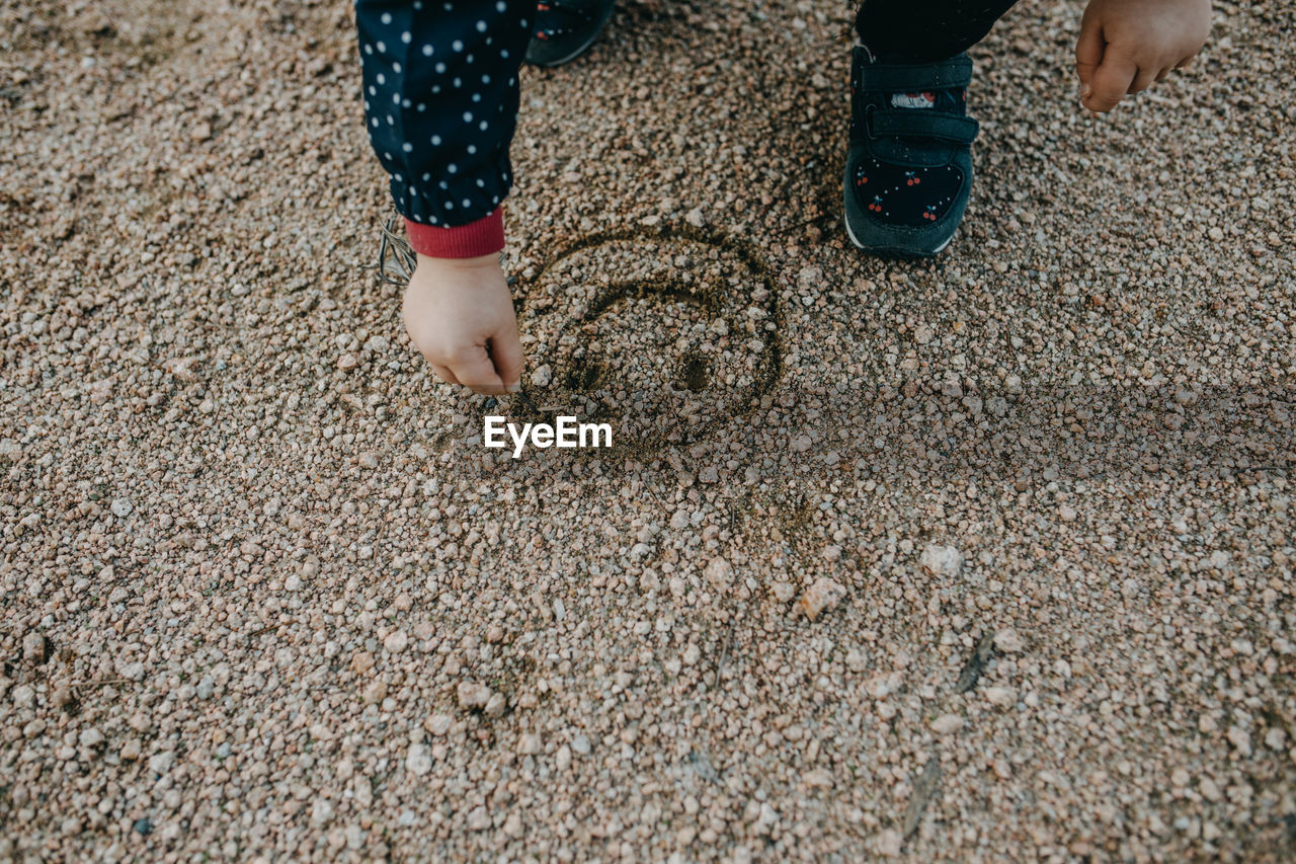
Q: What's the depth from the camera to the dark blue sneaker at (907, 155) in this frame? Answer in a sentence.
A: The depth is 627 mm.
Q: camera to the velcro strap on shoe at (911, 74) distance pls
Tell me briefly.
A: Roughly 622 mm.
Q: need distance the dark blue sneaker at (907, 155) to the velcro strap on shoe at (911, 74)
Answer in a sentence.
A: It comes to 51 mm.
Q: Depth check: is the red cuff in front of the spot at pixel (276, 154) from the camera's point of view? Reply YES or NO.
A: YES.
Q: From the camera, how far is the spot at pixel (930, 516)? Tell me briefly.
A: 546 mm.
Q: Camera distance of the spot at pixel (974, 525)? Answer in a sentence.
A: Its depth is about 542 mm.
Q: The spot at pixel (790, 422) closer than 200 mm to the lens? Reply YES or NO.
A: NO.
